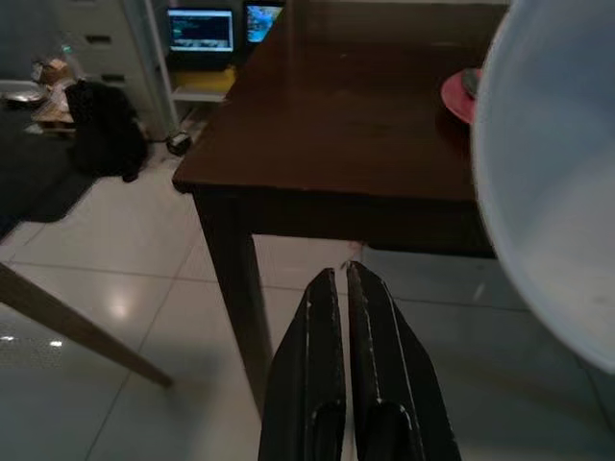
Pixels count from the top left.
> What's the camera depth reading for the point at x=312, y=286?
About 9.4 centimetres
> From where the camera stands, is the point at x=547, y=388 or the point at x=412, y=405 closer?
The point at x=412, y=405
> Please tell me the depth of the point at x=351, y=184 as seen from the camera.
About 35.6 centimetres
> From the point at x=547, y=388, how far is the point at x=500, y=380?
About 10.3 centimetres
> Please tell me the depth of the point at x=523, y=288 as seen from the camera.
About 10.1 centimetres
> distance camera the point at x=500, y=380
About 88.1 centimetres
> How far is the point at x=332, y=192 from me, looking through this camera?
About 35.1 centimetres
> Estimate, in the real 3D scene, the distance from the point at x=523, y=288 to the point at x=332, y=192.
About 25.7 centimetres
